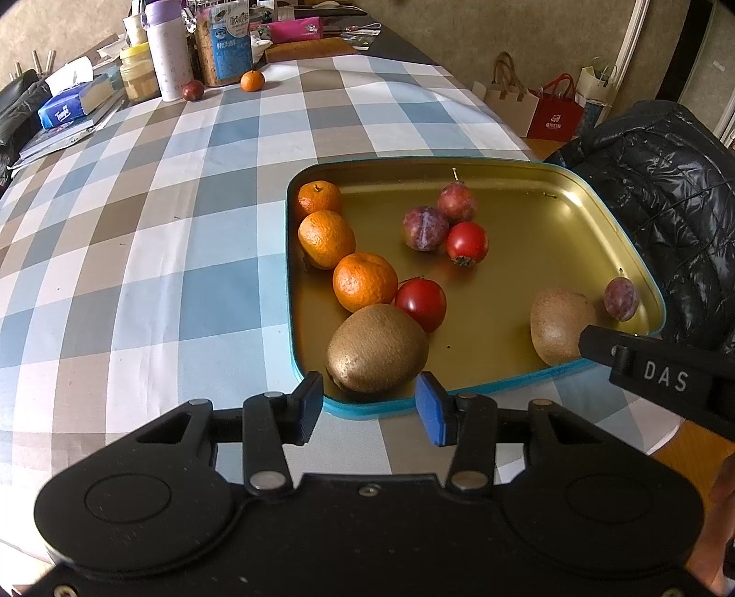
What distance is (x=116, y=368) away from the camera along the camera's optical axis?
201 millimetres

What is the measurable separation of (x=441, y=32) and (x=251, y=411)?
1923 mm

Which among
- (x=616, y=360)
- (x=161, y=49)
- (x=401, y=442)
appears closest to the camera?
(x=616, y=360)

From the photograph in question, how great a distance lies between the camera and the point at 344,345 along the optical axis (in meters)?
0.183

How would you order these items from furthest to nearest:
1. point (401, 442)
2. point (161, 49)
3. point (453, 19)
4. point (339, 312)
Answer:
point (453, 19) > point (161, 49) > point (339, 312) > point (401, 442)

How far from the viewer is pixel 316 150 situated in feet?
1.152

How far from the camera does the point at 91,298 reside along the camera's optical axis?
0.231 metres

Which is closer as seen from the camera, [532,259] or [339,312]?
[339,312]

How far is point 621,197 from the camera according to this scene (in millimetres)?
565

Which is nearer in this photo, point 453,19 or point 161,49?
point 161,49

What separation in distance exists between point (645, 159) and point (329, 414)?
0.792 m

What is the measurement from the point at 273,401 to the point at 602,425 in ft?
0.758

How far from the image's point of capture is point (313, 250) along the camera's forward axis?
232 mm

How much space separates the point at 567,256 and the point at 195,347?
0.327 m

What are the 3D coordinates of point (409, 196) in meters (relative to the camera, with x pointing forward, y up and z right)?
(0.307, 0.095, 0.036)

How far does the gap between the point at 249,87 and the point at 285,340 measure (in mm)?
433

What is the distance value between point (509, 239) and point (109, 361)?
1.162ft

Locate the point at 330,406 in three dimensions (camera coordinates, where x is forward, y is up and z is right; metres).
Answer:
(0.181, -0.058, -0.022)

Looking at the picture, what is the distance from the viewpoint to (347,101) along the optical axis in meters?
0.426

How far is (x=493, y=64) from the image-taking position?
1.523 m

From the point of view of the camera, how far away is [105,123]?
1.384ft

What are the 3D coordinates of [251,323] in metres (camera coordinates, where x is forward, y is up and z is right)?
(0.231, -0.017, -0.084)

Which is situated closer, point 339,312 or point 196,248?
point 339,312
